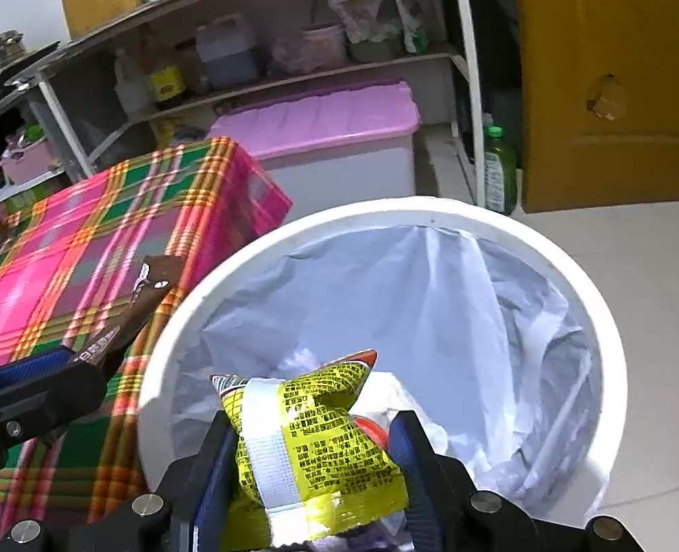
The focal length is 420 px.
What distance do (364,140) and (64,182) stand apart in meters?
0.874

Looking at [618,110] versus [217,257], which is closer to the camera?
[217,257]

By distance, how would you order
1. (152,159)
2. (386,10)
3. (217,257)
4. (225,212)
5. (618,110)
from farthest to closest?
(386,10) → (618,110) → (152,159) → (225,212) → (217,257)

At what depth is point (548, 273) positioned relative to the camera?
0.711 feet

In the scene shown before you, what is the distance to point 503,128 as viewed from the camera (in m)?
0.998

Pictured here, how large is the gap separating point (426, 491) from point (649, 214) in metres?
1.288

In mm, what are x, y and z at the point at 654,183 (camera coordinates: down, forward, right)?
(-291, 952, 913)

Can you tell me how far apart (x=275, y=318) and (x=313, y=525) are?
0.675 ft

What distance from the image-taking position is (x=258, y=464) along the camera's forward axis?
0.306 feet

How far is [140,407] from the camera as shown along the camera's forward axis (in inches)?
7.62

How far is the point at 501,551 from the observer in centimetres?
5.8

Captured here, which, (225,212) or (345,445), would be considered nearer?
(345,445)

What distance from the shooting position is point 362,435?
0.098 m

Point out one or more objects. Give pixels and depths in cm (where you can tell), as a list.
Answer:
- yellow door (624,29)
- pink-lidded box (322,125): 92.0 cm
- sachet (151,290): 16.1 cm
- bin (607,338): 16.7 cm
- yellow snack packet (315,441): 9.5 cm

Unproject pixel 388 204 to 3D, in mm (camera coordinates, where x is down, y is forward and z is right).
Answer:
(-49, 282, 33)

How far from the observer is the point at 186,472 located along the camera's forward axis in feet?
0.276

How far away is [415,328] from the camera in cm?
30.0

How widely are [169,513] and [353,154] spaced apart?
87.3cm
